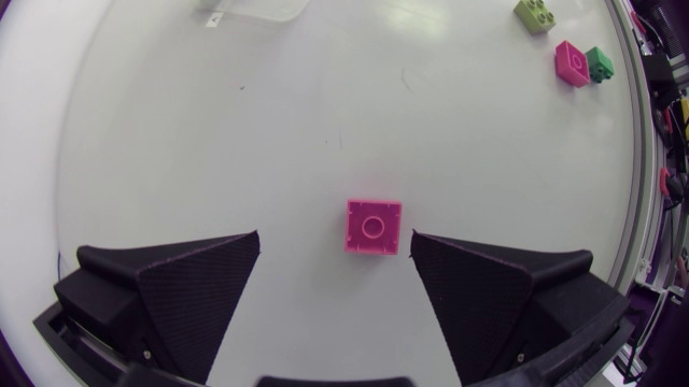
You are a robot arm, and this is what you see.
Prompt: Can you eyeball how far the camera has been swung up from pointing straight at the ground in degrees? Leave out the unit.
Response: 6

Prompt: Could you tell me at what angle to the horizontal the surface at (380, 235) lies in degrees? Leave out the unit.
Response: 4

